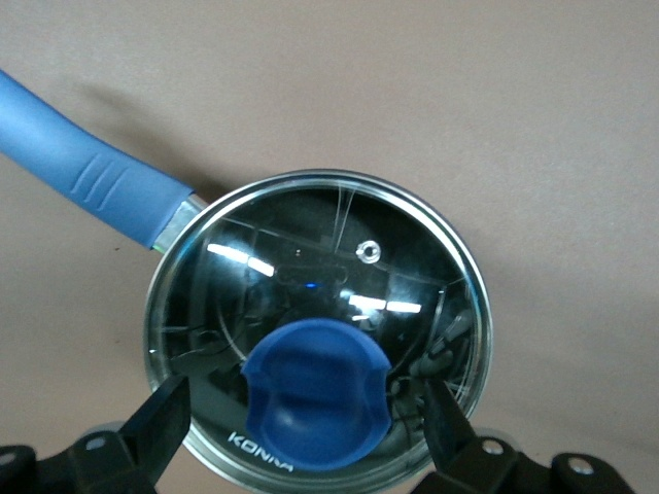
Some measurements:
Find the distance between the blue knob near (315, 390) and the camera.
153 mm
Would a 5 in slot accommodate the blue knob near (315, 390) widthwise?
yes
